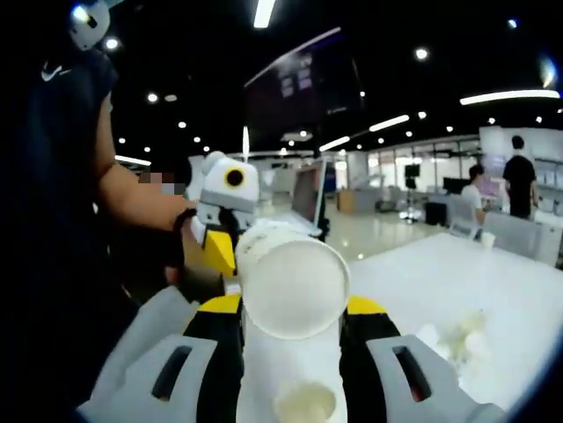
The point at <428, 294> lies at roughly 39.7 cm from the camera.
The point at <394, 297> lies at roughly 43.4 cm from the camera.
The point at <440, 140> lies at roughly 436.0 cm from the camera.
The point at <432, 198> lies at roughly 388.1 cm from the camera.
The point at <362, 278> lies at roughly 57.0 cm from the camera.
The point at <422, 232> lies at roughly 352.6 cm from the camera.
